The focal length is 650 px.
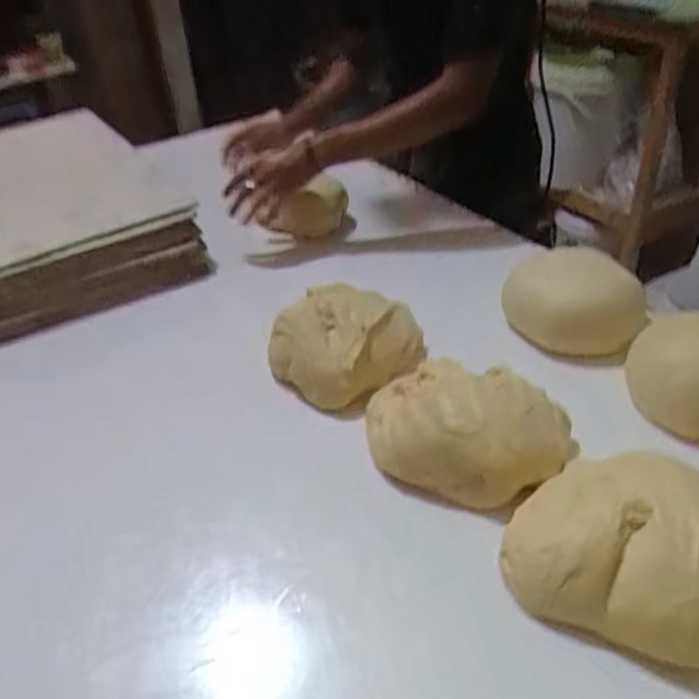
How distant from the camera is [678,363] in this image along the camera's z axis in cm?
68.7

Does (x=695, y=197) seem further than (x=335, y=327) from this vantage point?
Yes

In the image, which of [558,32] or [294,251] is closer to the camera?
[294,251]

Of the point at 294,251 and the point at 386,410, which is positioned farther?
the point at 294,251

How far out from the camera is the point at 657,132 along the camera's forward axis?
2141mm

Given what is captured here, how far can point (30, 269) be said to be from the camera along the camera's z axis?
0.871 m

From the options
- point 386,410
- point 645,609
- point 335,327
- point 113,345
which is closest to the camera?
point 645,609

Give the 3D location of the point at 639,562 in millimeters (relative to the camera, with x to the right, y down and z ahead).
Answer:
(221, 162, 498)

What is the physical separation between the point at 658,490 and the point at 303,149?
0.714m

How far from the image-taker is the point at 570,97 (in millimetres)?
2057

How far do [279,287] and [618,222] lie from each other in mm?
1680

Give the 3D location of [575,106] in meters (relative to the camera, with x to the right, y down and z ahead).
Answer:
(0.735, -0.789, 2.116)

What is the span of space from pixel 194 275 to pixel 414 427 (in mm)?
558

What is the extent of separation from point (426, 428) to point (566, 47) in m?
2.051

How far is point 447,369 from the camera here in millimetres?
700

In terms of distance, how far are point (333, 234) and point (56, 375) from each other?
49.3cm

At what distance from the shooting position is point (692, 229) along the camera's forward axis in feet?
7.302

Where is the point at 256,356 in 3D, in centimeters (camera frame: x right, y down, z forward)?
(-14.8, 1.1, 103.7)

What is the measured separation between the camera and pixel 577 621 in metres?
0.507

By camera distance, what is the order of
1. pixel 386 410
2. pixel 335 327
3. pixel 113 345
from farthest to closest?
pixel 113 345
pixel 335 327
pixel 386 410

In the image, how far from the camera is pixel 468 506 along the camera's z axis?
622mm

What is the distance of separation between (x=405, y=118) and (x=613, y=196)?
1767 millimetres

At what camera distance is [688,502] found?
1.665ft
